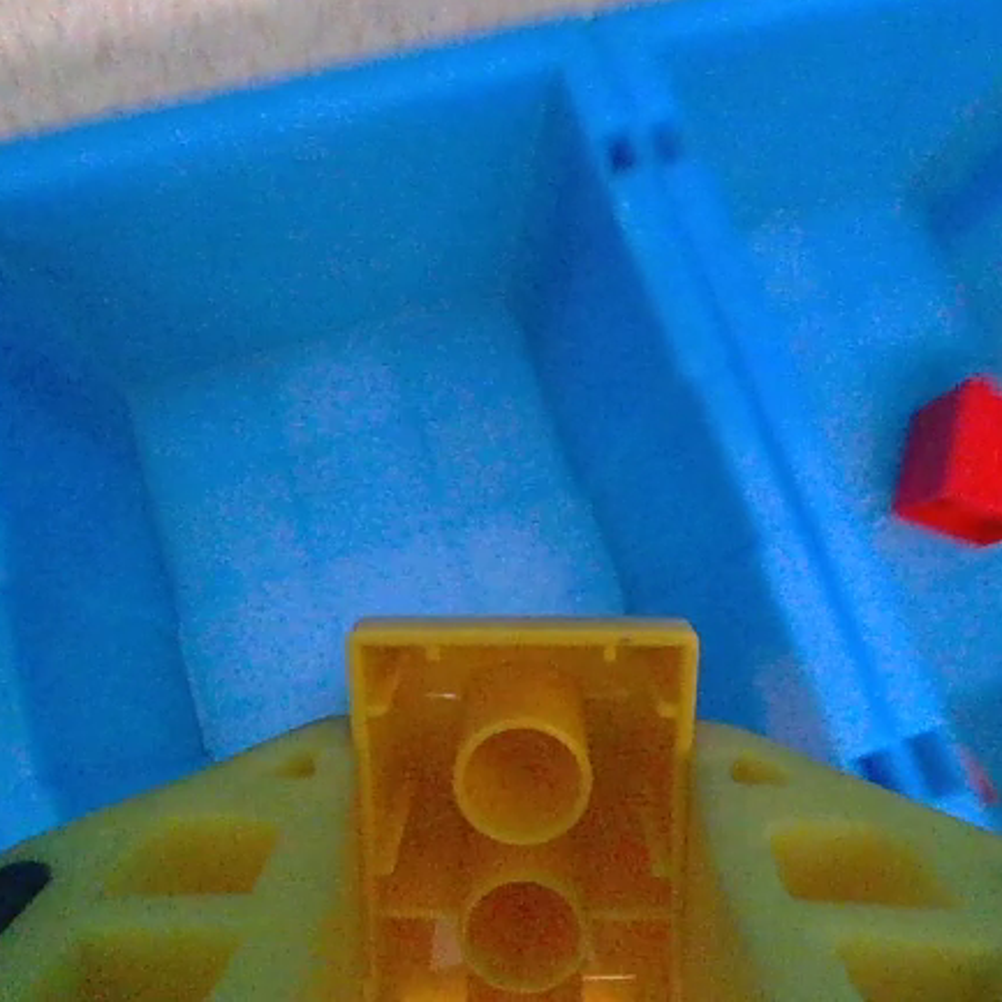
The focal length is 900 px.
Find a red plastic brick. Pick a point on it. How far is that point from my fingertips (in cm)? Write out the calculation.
Where the fingertips would meet: at (523, 776), depth ≈ 9.3 cm
Red plastic brick: at (982, 457), depth ≈ 26.6 cm
Ahead = object depth - fingertip depth = 26.6 - 9.3 = 17.3 cm
Right of the fingertips ≈ 13.9 cm
Down from the fingertips ≈ -3.1 cm
Distance = √(ahead² + right² + down²) = √(17.3² + 13.9² + (-3.1)²) = 22.4 cm
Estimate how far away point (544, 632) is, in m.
0.08
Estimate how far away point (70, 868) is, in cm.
6.3
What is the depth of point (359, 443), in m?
0.28
